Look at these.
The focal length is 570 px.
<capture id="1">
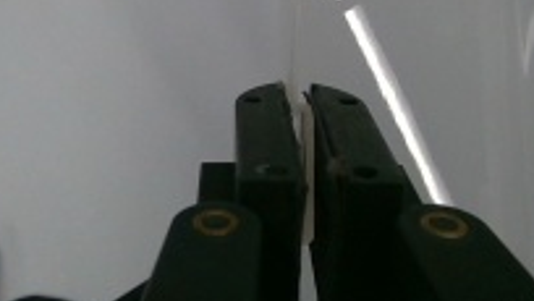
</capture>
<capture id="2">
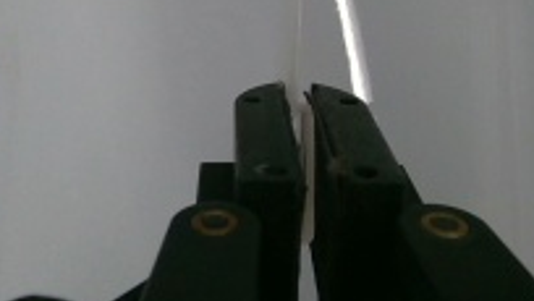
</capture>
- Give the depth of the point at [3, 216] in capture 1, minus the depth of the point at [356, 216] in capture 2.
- 0.067 m
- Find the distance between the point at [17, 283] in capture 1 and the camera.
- approximately 0.141 m
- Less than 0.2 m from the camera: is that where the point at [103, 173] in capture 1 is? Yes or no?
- yes
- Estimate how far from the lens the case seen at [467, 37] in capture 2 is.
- approximately 0.177 m
